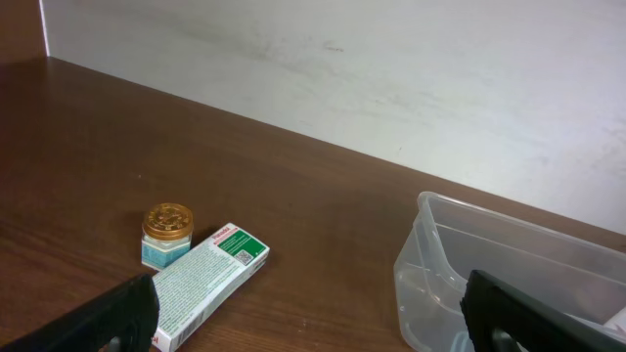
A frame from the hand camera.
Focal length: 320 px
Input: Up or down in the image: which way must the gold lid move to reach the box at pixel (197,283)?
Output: Down.
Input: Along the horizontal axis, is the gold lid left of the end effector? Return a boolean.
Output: True
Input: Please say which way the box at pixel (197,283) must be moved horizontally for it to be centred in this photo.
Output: Right.
